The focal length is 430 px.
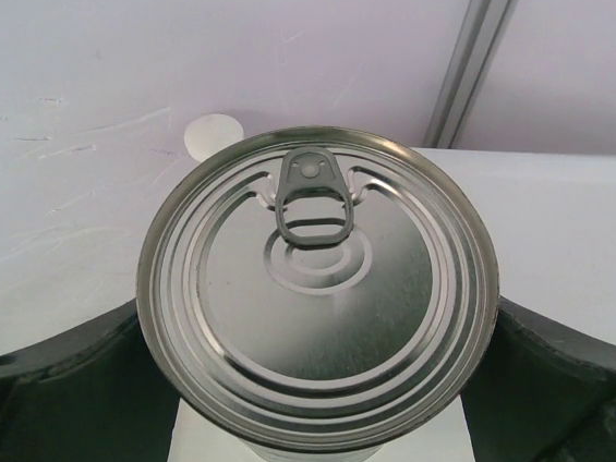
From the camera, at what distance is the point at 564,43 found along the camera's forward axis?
1.180 feet

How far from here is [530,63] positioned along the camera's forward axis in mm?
395

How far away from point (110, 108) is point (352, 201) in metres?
0.181

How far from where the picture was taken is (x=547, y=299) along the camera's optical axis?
0.212 m

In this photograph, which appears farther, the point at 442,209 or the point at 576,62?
the point at 576,62

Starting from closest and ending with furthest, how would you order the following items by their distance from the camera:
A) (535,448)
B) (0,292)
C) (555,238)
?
(535,448), (555,238), (0,292)

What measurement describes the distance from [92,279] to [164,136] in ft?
0.415

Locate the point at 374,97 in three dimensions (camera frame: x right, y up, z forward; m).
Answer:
(0.061, 0.123, 0.387)

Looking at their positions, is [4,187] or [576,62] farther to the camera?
[576,62]

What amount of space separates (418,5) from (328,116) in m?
0.113

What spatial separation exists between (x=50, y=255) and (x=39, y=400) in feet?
0.785

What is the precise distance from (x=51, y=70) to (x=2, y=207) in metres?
0.081

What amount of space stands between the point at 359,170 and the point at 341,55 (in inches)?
9.47

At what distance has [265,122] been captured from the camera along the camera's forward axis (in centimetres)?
31.5

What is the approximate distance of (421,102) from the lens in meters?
0.460

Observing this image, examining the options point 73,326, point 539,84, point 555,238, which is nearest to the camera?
point 555,238

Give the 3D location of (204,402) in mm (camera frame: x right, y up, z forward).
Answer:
(-21, -35, 86)

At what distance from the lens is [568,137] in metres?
0.404

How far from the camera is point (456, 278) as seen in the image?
9.5 centimetres

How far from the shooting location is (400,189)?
0.104 metres

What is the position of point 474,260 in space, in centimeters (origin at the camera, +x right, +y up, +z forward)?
(3.9, -0.7, 9.7)

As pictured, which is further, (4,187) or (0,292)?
(0,292)

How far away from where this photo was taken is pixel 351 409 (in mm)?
85
